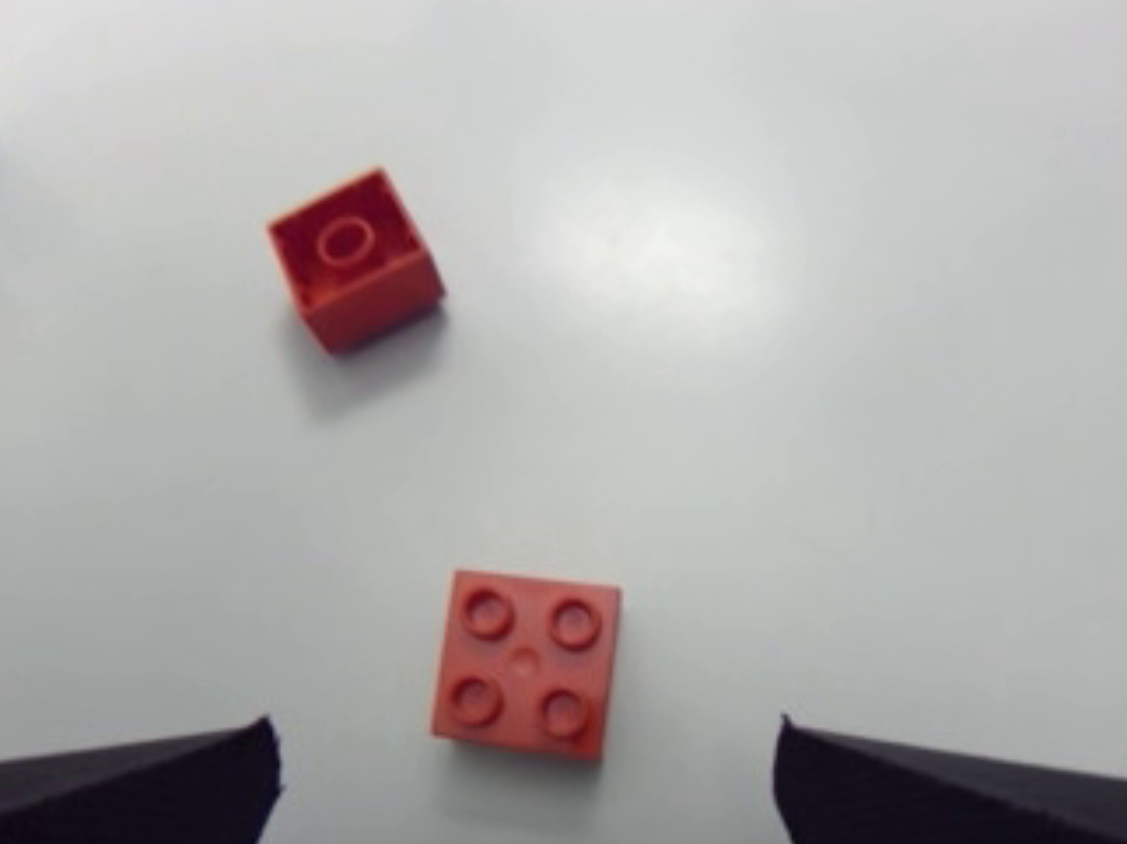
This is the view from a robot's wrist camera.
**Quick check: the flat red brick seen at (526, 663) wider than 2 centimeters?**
Yep.

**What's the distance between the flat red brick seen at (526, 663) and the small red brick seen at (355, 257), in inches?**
Approximately 3.8 inches.

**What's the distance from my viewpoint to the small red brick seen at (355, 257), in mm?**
Roughly 168 millimeters from the viewpoint.

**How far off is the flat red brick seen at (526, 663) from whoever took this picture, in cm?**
Estimated at 14.3 centimeters.

